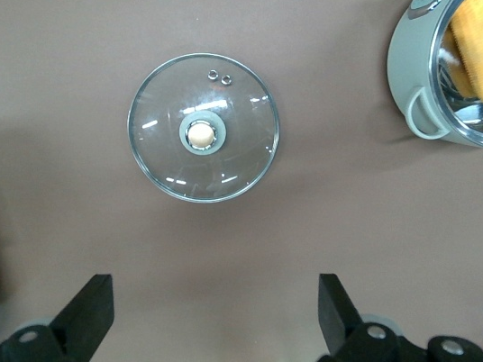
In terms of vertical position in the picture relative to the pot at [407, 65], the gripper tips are further down.
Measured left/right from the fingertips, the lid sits 3.9 centimeters left.
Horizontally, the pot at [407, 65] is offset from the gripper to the right.
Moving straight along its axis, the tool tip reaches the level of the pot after 31.6 centimeters.
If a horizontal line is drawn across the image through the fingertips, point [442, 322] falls below it.
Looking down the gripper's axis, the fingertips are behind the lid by 34.8 centimeters.
